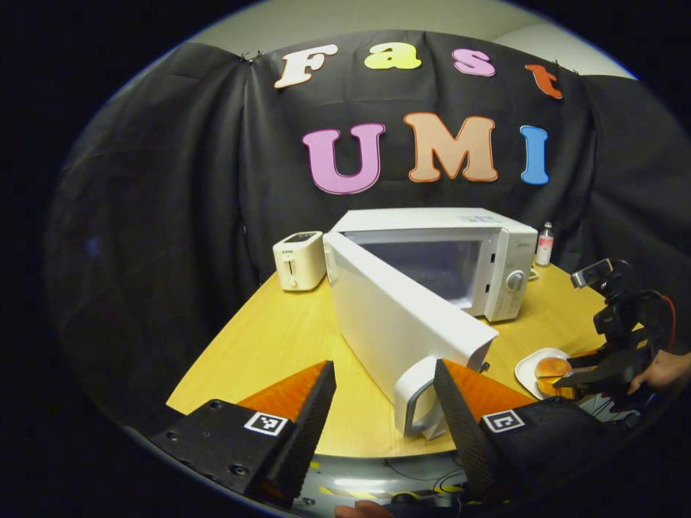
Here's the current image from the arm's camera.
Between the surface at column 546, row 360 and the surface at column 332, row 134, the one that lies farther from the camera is the surface at column 332, row 134.
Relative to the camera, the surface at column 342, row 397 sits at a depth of 0.302 m.
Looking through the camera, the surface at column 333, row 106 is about 0.659 m away.
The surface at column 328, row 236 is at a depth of 0.389 m.
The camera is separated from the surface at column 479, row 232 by 0.366 m.
